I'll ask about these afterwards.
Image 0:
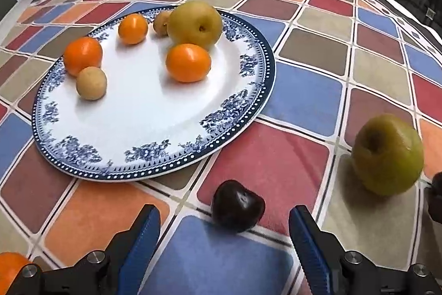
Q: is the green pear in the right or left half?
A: right
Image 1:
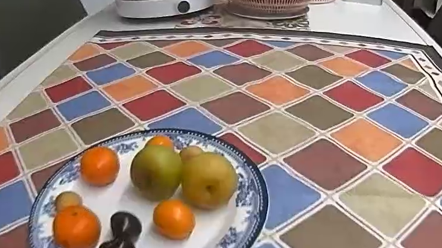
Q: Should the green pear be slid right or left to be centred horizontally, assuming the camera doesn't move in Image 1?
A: right
